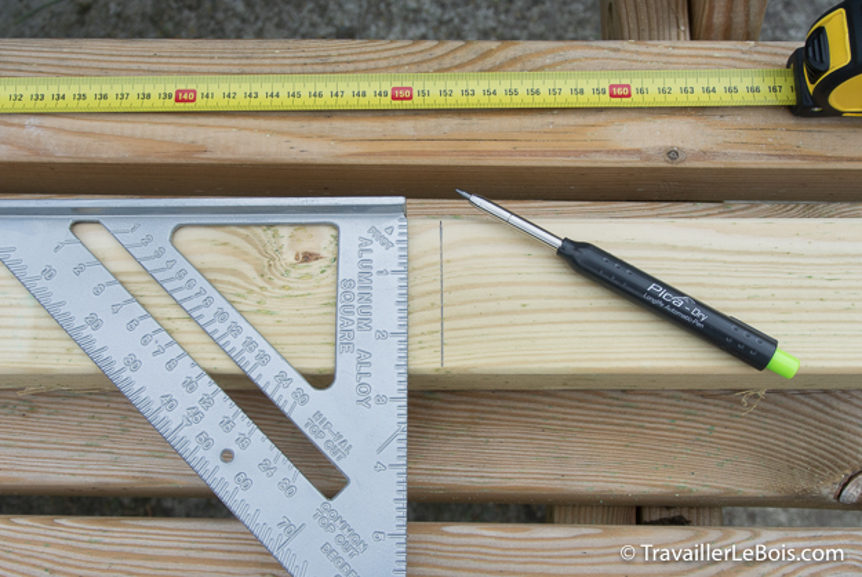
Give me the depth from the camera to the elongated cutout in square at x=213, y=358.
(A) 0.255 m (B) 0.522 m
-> A
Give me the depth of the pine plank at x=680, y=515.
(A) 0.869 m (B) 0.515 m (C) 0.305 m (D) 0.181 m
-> C
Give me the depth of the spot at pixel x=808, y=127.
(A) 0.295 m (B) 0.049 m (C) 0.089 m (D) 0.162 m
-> A
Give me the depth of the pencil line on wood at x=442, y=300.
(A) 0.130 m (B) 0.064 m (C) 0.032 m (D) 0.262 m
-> D
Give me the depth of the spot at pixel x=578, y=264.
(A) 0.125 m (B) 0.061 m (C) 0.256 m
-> C
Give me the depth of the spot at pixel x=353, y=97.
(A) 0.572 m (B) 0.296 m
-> B
